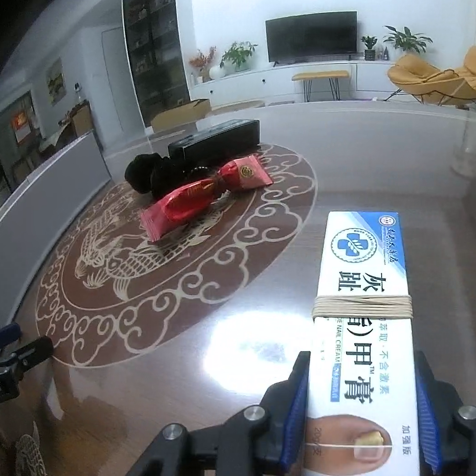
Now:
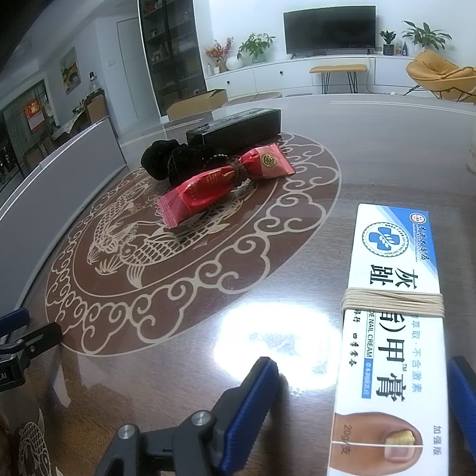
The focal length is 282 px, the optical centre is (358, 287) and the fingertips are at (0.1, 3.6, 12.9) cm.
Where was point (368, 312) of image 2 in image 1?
[336, 318]
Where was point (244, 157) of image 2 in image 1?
[223, 170]
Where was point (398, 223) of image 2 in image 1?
[367, 228]
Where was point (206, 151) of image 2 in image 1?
[186, 164]
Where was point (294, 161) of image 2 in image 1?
[273, 171]
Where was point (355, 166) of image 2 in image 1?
[333, 173]
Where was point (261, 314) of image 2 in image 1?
[240, 322]
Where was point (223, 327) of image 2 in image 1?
[204, 336]
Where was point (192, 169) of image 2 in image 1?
[174, 182]
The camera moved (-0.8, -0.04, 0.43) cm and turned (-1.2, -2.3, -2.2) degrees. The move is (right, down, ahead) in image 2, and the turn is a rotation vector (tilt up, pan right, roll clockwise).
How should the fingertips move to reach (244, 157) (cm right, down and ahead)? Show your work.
Match in image 1: (223, 170)
Lens distortion: too large to triangulate
Depth: about 20.8 cm
Right of the camera: about -9.7 cm
Down from the camera: about -11.1 cm
Offset = (right, down, depth) - fingertips = (-9.7, -11.1, 20.8) - (0.1, 3.6, 12.9) = (-9.8, -14.7, 7.9) cm
Between the fingers? no
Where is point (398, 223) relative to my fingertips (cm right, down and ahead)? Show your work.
Match in image 1: (367, 228)
Lens distortion: too large to triangulate
Depth: about 14.4 cm
Right of the camera = (x - centre x) * depth / focal length = (398 - 358) * 14.4 / 282 = 2.0 cm
Down from the camera = (y - centre y) * depth / focal length = (223 - 287) * 14.4 / 282 = -3.3 cm
Offset = (right, down, depth) - fingertips = (2.0, -3.3, 14.4) - (0.1, 3.6, 12.9) = (1.9, -6.9, 1.5) cm
Between the fingers? no
